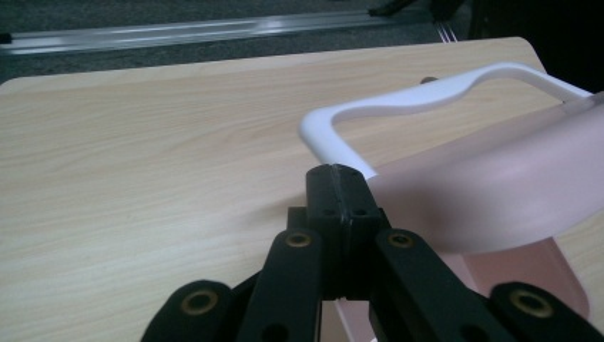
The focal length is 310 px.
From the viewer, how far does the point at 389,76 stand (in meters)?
0.454

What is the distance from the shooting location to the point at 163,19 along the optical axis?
1102 millimetres

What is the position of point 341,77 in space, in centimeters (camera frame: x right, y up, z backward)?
(5.5, 13.1, -43.4)

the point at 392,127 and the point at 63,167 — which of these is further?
the point at 392,127

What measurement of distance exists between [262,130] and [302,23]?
1.014 metres

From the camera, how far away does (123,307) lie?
29.7 centimetres

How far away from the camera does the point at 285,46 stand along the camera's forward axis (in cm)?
121.8

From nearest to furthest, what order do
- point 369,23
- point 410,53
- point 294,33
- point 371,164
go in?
point 371,164, point 410,53, point 294,33, point 369,23

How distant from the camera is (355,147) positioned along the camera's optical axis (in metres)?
0.406

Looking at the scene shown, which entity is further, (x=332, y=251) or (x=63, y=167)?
(x=63, y=167)

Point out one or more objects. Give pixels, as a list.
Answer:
- pink lid [499, 188]

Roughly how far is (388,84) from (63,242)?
436 mm

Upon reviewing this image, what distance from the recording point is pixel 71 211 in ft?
1.021

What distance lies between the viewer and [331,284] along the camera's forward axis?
0.270 ft

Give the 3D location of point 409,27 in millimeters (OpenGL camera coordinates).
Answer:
(490, 656, -1406)

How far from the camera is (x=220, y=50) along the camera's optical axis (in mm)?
1140

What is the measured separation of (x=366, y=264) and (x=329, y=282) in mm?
11

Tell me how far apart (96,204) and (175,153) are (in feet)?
0.312
